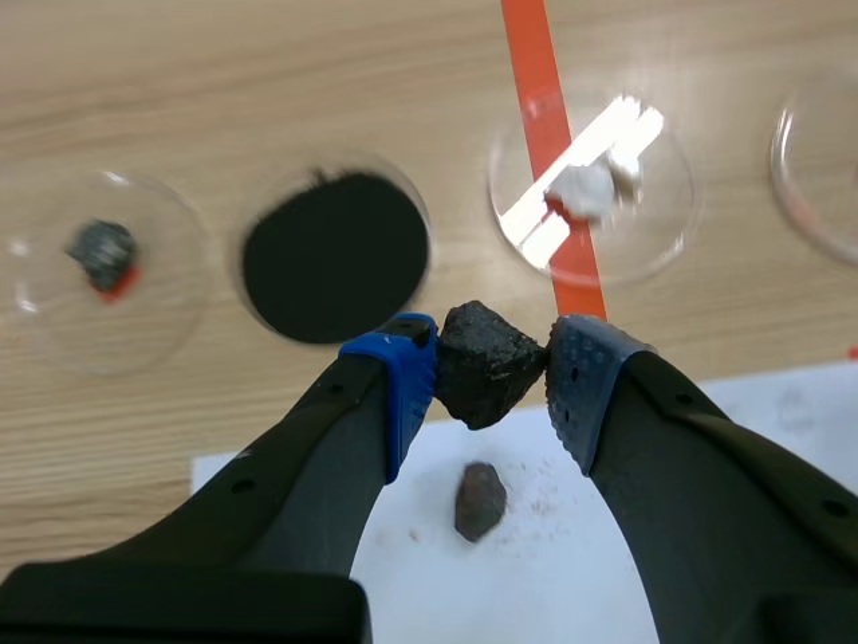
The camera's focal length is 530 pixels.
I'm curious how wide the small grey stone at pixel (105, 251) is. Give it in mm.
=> approximately 24 millimetres
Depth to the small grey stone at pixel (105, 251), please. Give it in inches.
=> approximately 8.6 inches
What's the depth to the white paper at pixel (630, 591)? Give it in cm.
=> approximately 20.6 centimetres
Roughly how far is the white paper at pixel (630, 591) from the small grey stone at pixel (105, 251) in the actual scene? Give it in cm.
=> approximately 25.4 centimetres
